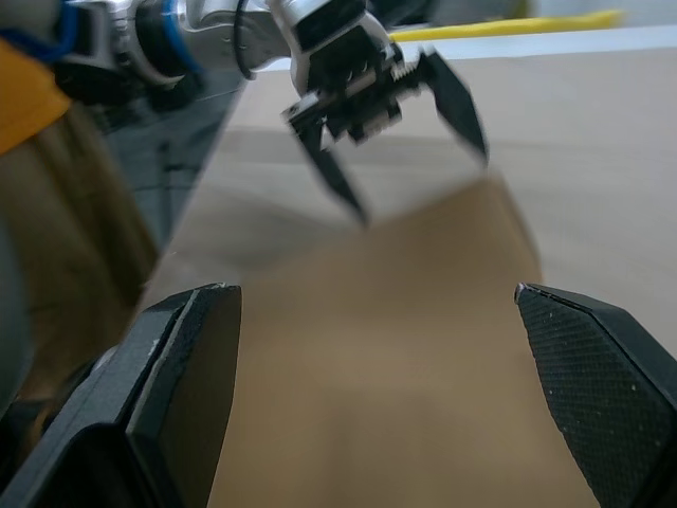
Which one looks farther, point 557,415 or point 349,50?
point 349,50

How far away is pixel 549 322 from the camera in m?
0.09

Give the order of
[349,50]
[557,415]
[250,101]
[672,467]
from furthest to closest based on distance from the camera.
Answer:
[250,101]
[349,50]
[557,415]
[672,467]

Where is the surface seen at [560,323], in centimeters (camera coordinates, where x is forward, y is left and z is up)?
(8.3, -4.5, -1.4)

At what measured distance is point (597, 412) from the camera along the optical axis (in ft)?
0.23

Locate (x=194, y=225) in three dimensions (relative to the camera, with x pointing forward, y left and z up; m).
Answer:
(0.336, 0.112, 0.023)

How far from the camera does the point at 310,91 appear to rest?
0.863ft

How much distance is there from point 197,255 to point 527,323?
10.04 inches

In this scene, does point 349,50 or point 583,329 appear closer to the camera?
point 583,329

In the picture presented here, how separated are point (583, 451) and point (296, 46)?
0.786 feet

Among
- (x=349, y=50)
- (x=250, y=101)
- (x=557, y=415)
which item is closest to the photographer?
(x=557, y=415)

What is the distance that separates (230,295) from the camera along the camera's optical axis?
91 millimetres

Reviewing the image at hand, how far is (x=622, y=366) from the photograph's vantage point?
0.06m

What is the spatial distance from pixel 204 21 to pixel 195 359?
30.2cm

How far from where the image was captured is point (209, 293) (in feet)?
0.26

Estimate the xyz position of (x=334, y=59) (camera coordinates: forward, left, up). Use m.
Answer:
(0.245, -0.001, 0.115)

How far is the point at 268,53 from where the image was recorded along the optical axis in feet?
1.00

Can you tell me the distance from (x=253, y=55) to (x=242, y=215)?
121 mm

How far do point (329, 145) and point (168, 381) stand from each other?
0.761 ft

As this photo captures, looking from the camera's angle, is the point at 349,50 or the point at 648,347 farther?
the point at 349,50

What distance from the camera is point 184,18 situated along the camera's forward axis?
29.8 centimetres

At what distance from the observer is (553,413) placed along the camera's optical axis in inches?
3.40
